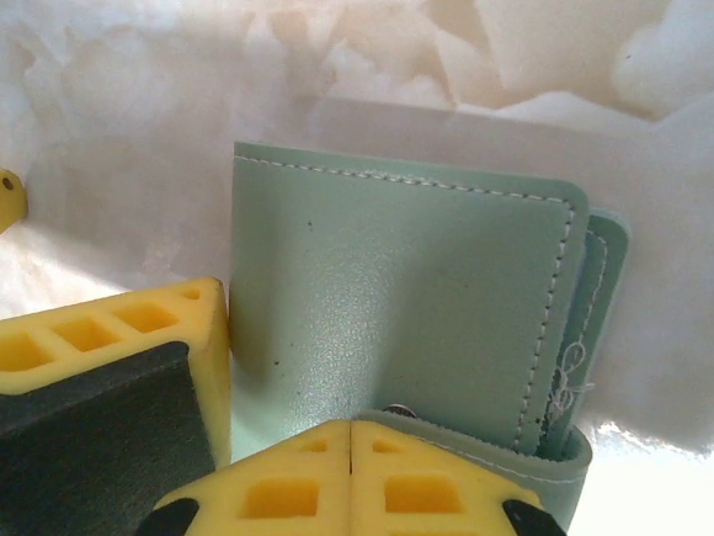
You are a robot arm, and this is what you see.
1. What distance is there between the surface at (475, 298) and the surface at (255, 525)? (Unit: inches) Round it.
About 2in
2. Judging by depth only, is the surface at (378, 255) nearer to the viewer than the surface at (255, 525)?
No
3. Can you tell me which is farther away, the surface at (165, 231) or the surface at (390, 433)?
The surface at (165, 231)
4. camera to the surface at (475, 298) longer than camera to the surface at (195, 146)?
No
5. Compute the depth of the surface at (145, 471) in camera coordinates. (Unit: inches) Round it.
About 3in
